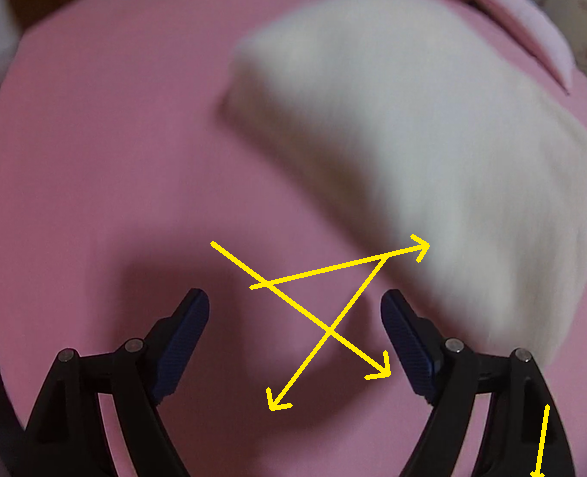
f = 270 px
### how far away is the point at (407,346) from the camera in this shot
3.3 inches

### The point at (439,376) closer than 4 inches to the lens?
yep

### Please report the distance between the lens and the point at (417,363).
2.9 inches

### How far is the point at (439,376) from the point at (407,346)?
0.8 inches

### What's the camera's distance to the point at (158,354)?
2.7 inches

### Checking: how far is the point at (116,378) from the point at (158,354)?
0.7 inches

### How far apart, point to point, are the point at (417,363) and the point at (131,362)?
3.6 inches

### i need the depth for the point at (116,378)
2.2 inches

